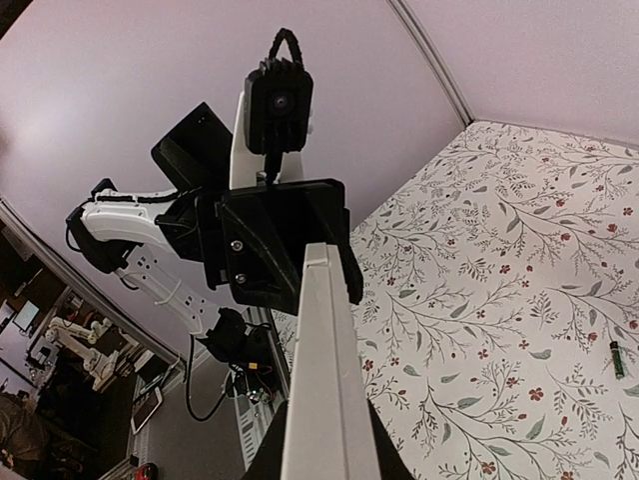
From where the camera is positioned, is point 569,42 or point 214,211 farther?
point 569,42

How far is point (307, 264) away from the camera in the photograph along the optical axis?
132 millimetres

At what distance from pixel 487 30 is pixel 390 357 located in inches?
25.21

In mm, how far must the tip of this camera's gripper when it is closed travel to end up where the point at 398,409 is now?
370

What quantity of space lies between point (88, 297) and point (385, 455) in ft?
2.848

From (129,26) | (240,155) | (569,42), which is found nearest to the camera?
(240,155)

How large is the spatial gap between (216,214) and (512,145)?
653 mm

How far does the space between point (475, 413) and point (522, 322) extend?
130 millimetres

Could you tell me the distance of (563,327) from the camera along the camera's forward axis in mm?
328

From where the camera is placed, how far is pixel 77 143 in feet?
1.941

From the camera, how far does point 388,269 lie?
24.45 inches

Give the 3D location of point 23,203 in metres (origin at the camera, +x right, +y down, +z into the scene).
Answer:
(-0.693, -0.082, 0.581)

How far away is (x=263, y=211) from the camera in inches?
7.19

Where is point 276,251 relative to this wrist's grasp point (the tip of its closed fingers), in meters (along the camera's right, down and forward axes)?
(-0.023, -0.047, 0.071)

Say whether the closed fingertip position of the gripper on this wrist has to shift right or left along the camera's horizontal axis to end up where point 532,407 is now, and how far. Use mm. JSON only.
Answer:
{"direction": "right", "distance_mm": 230}

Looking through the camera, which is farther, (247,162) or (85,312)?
(85,312)

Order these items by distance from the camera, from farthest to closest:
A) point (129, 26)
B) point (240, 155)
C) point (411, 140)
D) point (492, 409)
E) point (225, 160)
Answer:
point (411, 140) → point (129, 26) → point (492, 409) → point (225, 160) → point (240, 155)

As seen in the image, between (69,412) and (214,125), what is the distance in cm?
429.7

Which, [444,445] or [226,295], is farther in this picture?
[226,295]

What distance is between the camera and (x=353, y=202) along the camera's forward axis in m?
0.835

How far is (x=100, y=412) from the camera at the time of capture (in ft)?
10.101

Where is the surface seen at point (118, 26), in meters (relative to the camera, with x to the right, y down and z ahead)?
(-0.427, -0.448, 0.535)

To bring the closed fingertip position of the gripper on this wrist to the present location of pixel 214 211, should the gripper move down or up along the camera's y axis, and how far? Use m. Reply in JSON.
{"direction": "up", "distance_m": 0.070}

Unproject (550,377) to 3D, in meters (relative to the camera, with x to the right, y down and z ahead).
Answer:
(0.257, 0.155, 0.300)

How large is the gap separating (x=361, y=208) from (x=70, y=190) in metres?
0.702

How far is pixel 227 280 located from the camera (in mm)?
222

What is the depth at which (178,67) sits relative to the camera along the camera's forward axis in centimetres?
61.2
